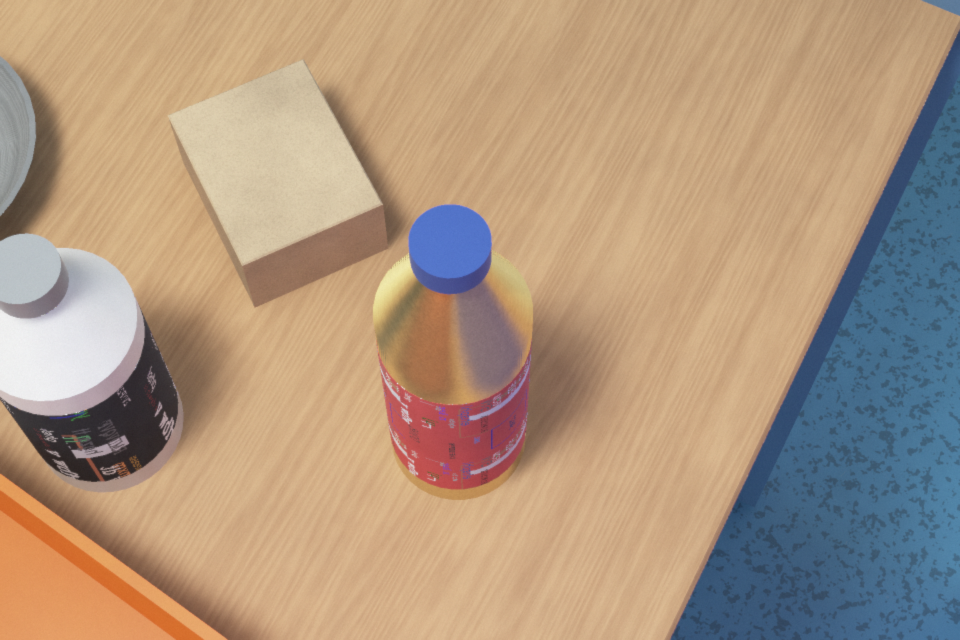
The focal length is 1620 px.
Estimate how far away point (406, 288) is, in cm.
60.7
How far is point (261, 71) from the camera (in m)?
0.845
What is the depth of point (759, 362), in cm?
77.4
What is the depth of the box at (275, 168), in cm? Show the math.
Physical span ≈ 10.0 cm
Edges: (235, 87), (327, 274)
Span in pixels = √((327 - 235)² + (274 - 87)²) = 208 px
Distance = focal length · physical span / span in pixels = 1620 · 10.0 / 208 = 77.9 cm
